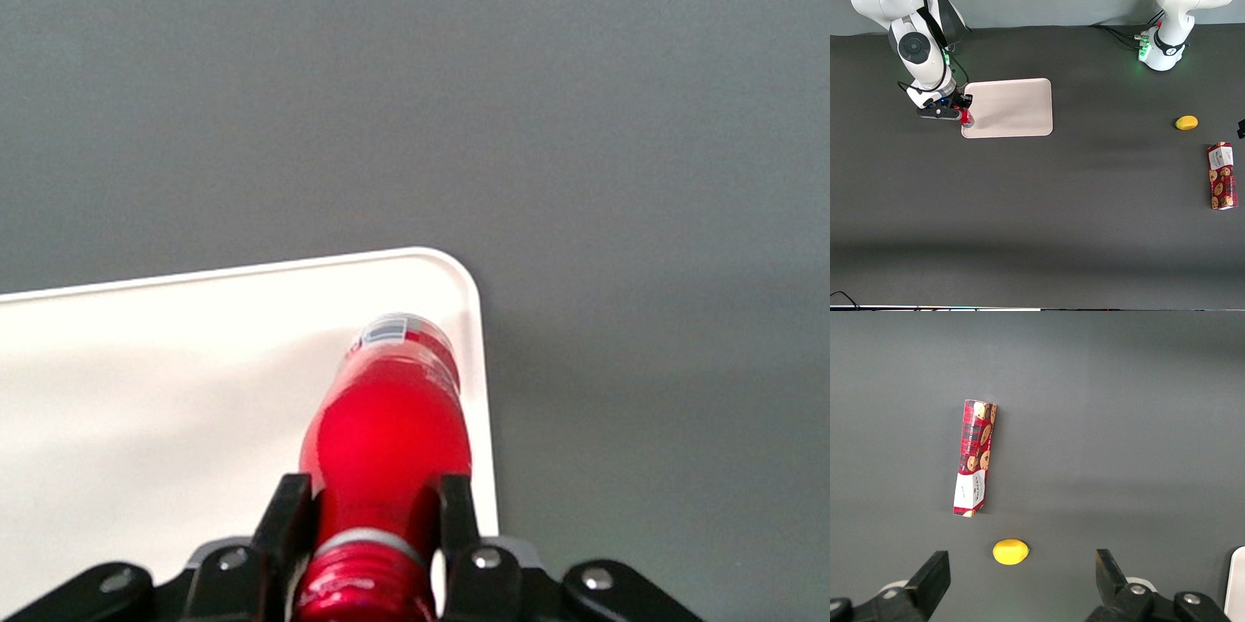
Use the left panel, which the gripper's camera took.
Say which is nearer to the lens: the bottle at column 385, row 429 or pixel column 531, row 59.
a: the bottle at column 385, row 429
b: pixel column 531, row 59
a

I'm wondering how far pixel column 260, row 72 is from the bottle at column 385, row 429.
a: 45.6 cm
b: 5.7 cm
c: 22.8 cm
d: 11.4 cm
c

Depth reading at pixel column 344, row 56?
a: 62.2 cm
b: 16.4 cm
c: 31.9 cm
c

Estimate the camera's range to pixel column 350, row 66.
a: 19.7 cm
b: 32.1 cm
b

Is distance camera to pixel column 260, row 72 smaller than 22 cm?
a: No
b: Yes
a

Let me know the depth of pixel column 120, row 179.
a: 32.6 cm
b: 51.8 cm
a

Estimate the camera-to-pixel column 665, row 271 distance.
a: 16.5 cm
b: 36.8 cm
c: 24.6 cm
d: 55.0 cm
b

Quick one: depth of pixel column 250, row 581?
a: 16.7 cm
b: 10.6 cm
b

